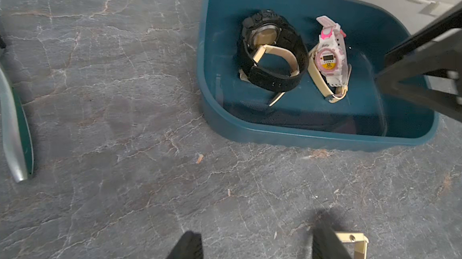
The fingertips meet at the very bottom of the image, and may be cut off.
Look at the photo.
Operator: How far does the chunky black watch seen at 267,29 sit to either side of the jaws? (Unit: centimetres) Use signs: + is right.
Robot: +1.5
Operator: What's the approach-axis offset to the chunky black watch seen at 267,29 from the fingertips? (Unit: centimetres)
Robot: 22.2
